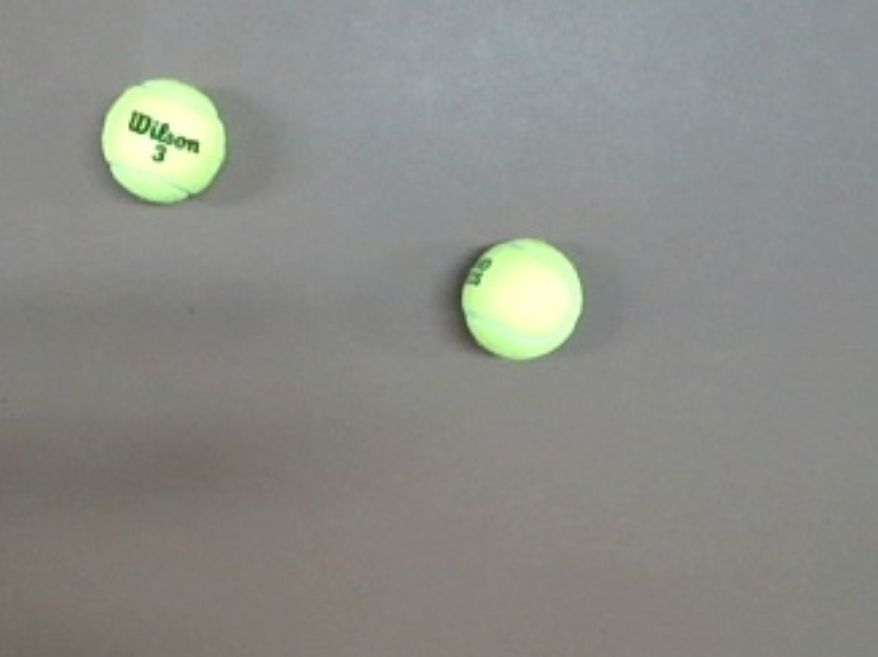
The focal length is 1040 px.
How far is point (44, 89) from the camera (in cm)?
61.7
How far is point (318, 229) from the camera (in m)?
0.631
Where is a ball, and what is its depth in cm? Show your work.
Pixel: (162, 135)
Endpoints: (137, 87), (192, 198)
Apparent size = √((192 − 137)² + (198 − 87)²) = 124 px
Real size ≈ 6.7 cm
Distance = focal length × real size / apparent size = 1040 × 6.7 / 124 = 56.2 cm
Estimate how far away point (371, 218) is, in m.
0.630
